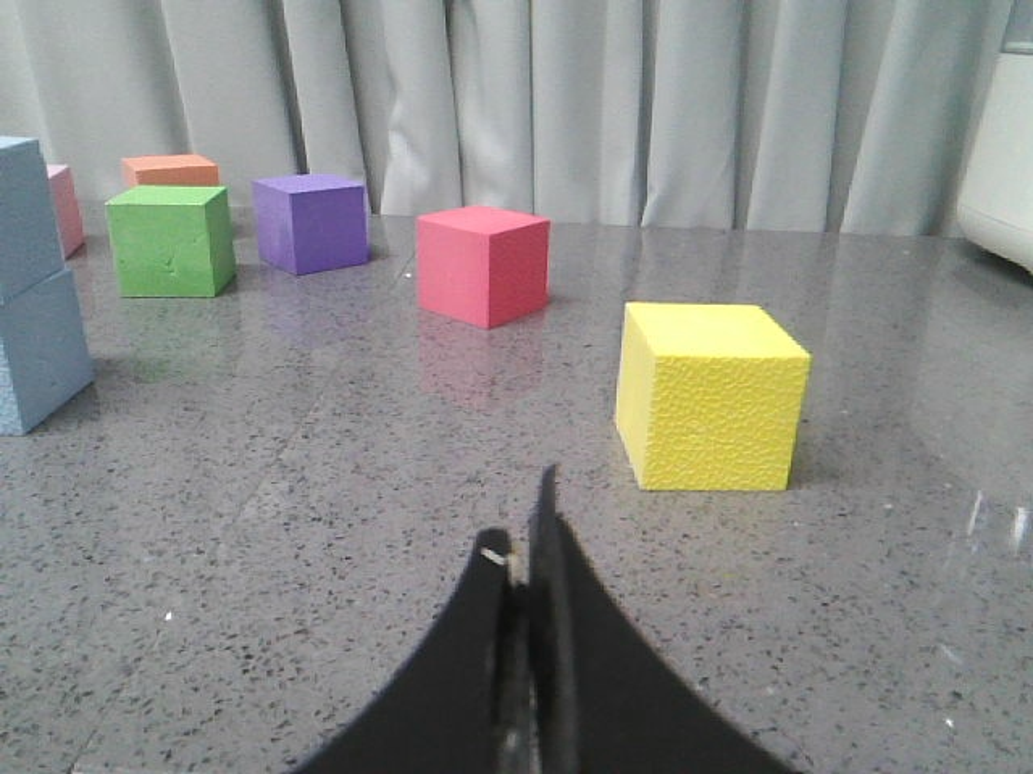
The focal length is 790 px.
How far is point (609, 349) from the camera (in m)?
0.46
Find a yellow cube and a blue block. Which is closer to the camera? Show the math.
Yellow cube: at (712, 382), depth ≈ 30.2 cm
Blue block: at (44, 358), depth ≈ 35.8 cm
Depths: 30.2 < 35.8
Closer to the camera: yellow cube
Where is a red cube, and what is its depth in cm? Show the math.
Position in the image: (481, 257)
Edges: (418, 267), (546, 267)
Apparent span = 546 − 418 = 128 px
Actual span ≈ 8.2 cm
Distance from the camera = focal length × actual span / apparent span = 790 × 8.2 / 128 = 50.6 cm
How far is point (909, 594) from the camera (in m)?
0.27
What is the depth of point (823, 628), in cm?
24.9
